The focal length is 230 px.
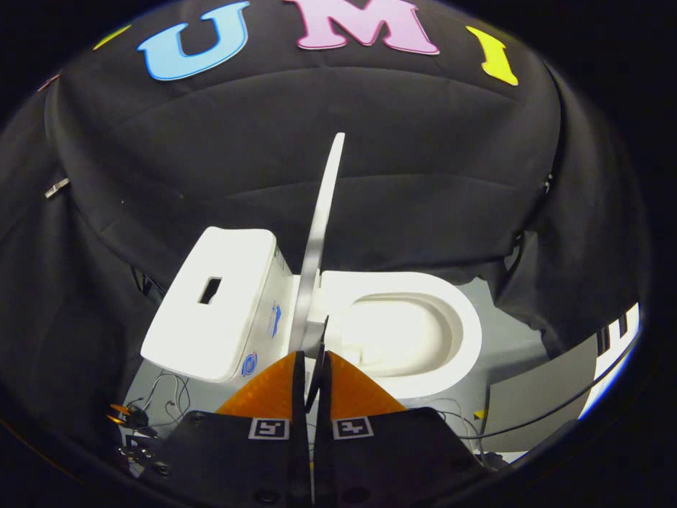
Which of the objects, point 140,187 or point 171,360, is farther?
point 140,187

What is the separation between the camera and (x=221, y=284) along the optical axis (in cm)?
36.5

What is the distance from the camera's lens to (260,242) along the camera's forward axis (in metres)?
0.45

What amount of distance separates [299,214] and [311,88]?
0.42 meters

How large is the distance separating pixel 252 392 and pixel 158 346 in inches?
12.63

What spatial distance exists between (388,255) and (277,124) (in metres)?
0.65

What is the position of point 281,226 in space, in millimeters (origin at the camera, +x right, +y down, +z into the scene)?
(-178, -99, 717)

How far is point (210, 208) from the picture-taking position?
25.27 inches

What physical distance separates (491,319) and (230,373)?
1168mm

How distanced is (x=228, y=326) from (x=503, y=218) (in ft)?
3.37

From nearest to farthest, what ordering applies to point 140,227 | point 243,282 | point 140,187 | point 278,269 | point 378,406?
1. point 378,406
2. point 243,282
3. point 278,269
4. point 140,187
5. point 140,227

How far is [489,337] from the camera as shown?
2.839ft

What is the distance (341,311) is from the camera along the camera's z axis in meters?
0.54

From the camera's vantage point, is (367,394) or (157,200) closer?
(367,394)

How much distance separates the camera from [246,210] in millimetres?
649

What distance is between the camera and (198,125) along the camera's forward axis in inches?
16.44

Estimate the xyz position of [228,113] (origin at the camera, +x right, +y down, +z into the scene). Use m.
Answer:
(-0.242, -0.384, 0.402)

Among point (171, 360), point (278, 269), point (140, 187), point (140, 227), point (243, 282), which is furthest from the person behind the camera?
point (140, 227)

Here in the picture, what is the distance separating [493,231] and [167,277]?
1590mm

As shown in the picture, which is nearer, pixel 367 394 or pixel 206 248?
pixel 367 394

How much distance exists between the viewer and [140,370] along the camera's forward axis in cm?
71.6

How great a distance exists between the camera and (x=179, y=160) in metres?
0.50

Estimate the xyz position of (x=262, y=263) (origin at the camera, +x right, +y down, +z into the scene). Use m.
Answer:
(-0.137, 0.019, 0.409)
